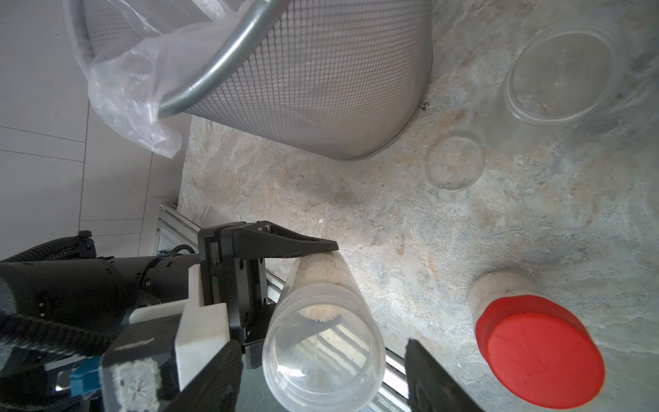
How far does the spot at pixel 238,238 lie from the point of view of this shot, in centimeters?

16.9 cm

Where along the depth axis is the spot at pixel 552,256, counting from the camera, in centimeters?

26.0 cm

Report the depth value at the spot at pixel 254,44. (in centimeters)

9.5 cm

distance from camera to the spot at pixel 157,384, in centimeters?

9.5 cm

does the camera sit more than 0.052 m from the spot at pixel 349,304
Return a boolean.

true

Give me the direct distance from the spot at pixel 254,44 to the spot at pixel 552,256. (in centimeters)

35.0 cm

